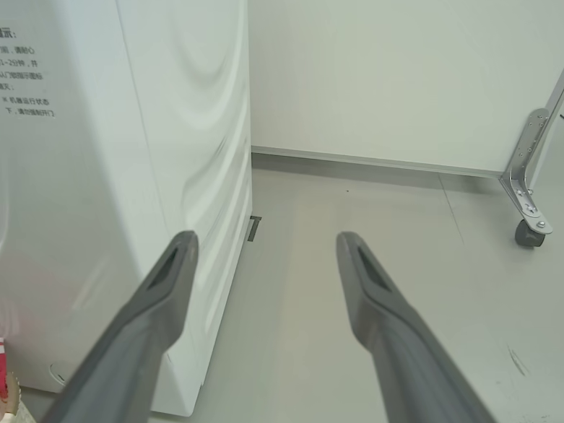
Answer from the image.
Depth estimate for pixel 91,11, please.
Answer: 180 mm.
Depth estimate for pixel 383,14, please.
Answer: 702 mm.
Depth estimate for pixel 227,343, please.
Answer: 546 mm.
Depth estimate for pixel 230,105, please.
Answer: 514 mm.
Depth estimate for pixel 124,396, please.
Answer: 57 mm.
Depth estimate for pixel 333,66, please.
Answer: 762 mm.
